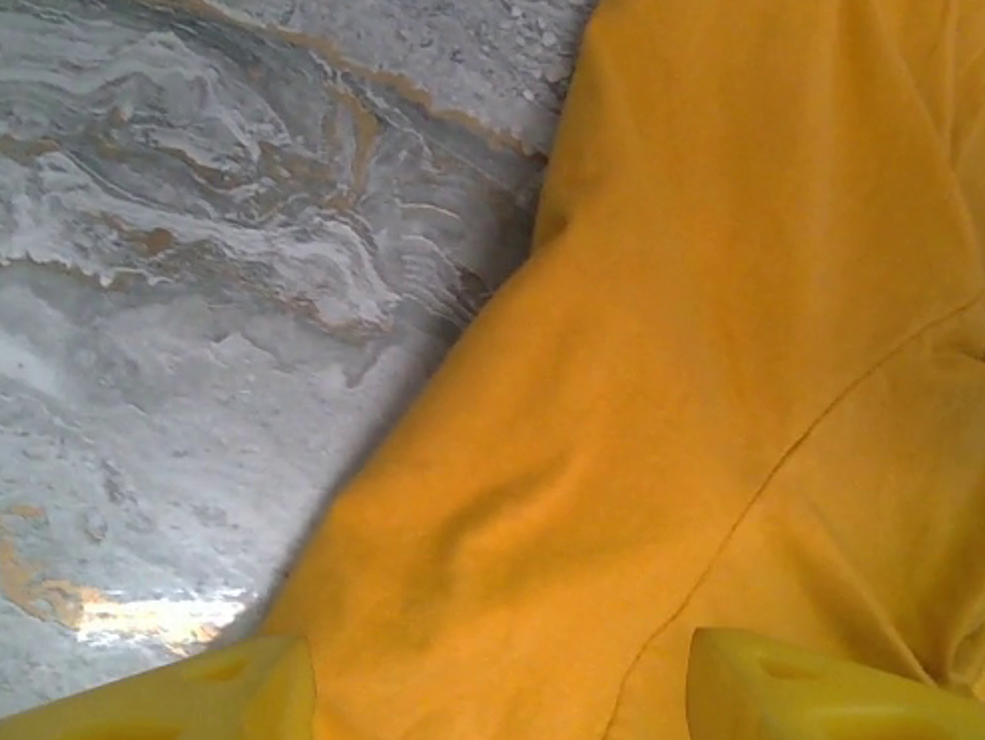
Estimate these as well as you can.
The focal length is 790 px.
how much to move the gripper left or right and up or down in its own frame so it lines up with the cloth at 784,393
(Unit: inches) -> Move 3.2 inches to the right and 1.0 inches down.
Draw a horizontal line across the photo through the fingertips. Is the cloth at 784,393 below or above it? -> In the photo, the cloth at 784,393 is above the fingertips.
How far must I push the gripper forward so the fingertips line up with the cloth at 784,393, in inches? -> 5.0 inches more.
